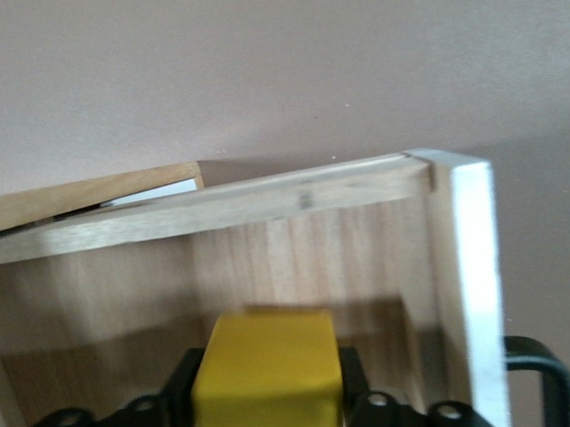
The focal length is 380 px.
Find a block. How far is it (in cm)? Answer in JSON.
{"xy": [266, 383], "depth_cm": 11.6}
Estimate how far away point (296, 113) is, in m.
0.275
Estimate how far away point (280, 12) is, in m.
0.262
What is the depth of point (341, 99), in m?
0.267
